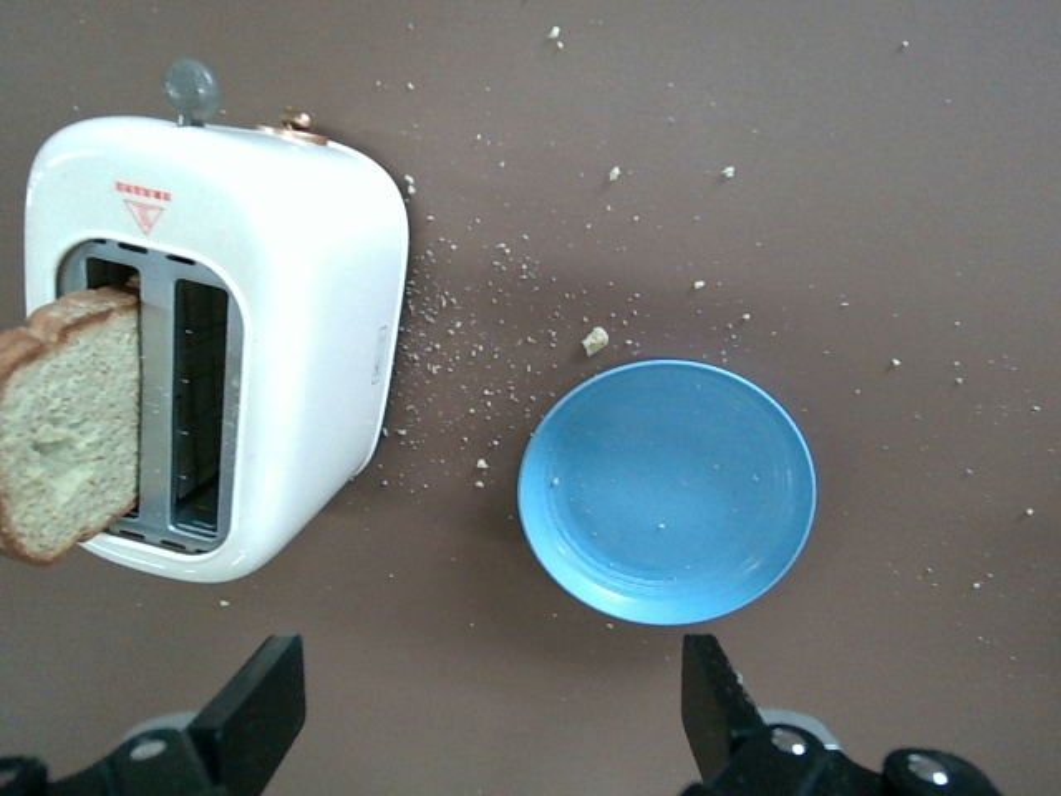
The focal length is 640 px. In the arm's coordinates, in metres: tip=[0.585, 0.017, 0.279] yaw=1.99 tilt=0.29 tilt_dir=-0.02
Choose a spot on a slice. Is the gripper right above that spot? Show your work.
Slice: pixel (68, 364)
Spot straight below the gripper: (573, 352)
Gap right in the image ≈ -0.189 m
Gap up in the image ≈ 0.045 m
Image right, in the arm's axes = (cos(yaw), sin(yaw)) = (cos(1.99), sin(1.99)) = (-0.407, 0.913)
Image up, in the arm's axes = (-sin(yaw), cos(yaw)) = (-0.913, -0.407)
Move = gap right * image right + gap up * image up = -0.189 * (-0.407, 0.913) + 0.045 * (-0.913, -0.407) = (0.036, -0.191) m
New position = tip + move = (0.585, 0.017) + (0.036, -0.191) = (0.621, -0.174) m
Distance to move = sqrt(0.036^2 + (-0.191)^2) = 0.194 m
Lined up (within 0.02 m)? 0.194 >= 0.02, so no
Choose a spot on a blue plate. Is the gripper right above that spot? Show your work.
Blue plate: pixel (668, 490)
Spot straight below the gripper: (573, 352)
Gap right in the image ≈ 0.068 m
Gap up in the image ≈ -0.096 m
Image right, in the arm's axes = (cos(yaw), sin(yaw)) = (cos(1.99), sin(1.99)) = (-0.407, 0.913)
Image up, in the arm's axes = (-sin(yaw), cos(yaw)) = (-0.913, -0.407)
Move = gap right * image right + gap up * image up = 0.068 * (-0.407, 0.913) + (-0.096) * (-0.913, -0.407) = (0.060, 0.101) m
New position = tip + move = (0.585, 0.017) + (0.060, 0.101) = (0.645, 0.118) m
Distance to move = sqrt(0.060^2 + 0.101^2) = 0.117 m
Lined up (within 0.02 m)? 0.117 >= 0.02, so no
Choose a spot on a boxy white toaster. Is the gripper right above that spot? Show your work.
Boxy white toaster: pixel (262, 239)
Spot straight below the gripper: (573, 352)
Gap right in the image ≈ -0.119 m
Gap up in the image ≈ 0.089 m
Image right, in the arm's axes = (cos(yaw), sin(yaw)) = (cos(1.99), sin(1.99)) = (-0.407, 0.913)
Image up, in the arm's axes = (-sin(yaw), cos(yaw)) = (-0.913, -0.407)
Move = gap right * image right + gap up * image up = -0.119 * (-0.407, 0.913) + 0.089 * (-0.913, -0.407) = (-0.033, -0.145) m
New position = tip + move = (0.585, 0.017) + (-0.033, -0.145) = (0.552, -0.128) m
Distance to move = sqrt((-0.033)^2 + (-0.145)^2) = 0.149 m
Lined up (within 0.02 m)? 0.149 >= 0.02, so no
